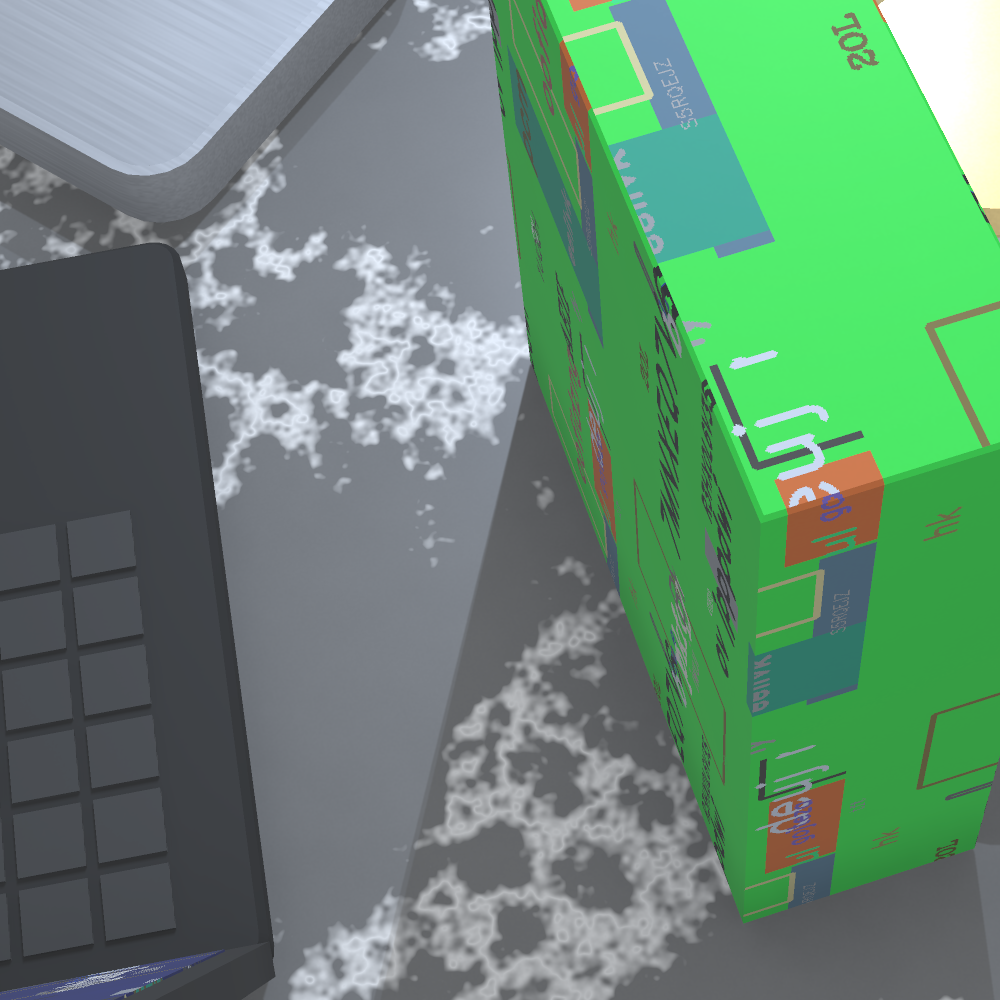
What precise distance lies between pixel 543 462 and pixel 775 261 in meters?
0.213

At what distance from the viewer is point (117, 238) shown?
659 mm

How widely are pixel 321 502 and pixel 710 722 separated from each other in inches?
5.84

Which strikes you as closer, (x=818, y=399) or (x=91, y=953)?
(x=818, y=399)

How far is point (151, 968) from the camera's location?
0.501 metres

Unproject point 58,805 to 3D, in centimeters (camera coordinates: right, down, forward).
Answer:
(-10.4, 7.2, 56.5)

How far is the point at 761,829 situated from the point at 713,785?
2.9 cm

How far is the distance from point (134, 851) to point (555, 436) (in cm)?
15.2

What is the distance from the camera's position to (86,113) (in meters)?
0.677

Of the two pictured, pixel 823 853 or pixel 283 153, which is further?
pixel 283 153

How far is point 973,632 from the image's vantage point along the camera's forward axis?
447mm

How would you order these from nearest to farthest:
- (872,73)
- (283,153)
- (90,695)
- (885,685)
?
1. (872,73)
2. (885,685)
3. (90,695)
4. (283,153)

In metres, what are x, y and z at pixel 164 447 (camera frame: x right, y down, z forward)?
(-0.085, -0.013, 0.611)

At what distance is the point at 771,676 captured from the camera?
1.431 ft

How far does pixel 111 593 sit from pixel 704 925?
165 mm

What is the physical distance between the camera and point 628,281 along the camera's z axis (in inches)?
17.26

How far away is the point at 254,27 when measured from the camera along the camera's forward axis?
2.258 feet

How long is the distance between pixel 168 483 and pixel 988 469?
0.883ft

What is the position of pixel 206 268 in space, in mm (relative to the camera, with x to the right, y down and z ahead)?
(-80, -63, 652)

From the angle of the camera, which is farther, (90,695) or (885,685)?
(90,695)

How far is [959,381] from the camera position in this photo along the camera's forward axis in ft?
1.288

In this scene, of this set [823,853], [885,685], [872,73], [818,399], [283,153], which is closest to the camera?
[818,399]

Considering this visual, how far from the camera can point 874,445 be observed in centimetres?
38.8
